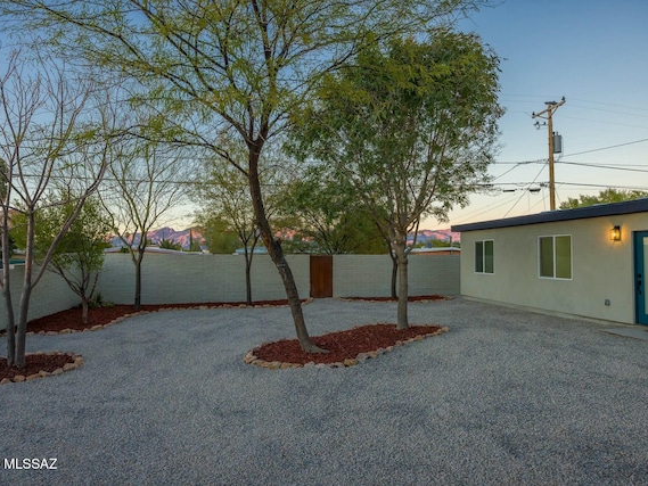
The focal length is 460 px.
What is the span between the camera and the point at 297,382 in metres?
4.88

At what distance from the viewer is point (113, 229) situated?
10131mm

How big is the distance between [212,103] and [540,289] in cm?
842

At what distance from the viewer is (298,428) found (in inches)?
144

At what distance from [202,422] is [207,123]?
331 centimetres

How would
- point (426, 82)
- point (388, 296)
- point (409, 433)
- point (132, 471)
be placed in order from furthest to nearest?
1. point (388, 296)
2. point (426, 82)
3. point (409, 433)
4. point (132, 471)

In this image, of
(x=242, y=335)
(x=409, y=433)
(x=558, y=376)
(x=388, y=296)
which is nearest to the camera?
(x=409, y=433)

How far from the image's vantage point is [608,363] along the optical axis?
17.8ft

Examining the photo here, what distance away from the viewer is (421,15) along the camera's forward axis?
5309mm

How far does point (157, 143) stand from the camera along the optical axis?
5305 mm

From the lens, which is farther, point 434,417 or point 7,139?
point 7,139

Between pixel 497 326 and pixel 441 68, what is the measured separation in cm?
455

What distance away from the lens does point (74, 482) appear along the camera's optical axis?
9.19ft

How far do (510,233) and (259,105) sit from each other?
8.22 meters

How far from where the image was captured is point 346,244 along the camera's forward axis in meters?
18.6

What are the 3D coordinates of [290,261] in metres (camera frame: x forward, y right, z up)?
(13.97, -1.00, -0.55)

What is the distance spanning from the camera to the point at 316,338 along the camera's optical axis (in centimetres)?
710

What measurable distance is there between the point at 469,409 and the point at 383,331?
3.55 meters

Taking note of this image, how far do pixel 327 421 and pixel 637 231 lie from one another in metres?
6.87

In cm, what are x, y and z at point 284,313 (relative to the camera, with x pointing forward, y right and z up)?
(1051, -91, -161)

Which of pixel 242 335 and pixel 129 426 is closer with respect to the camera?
pixel 129 426

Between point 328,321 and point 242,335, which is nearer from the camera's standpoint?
point 242,335

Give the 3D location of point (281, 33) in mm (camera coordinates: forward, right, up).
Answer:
(5178, -474, 2356)
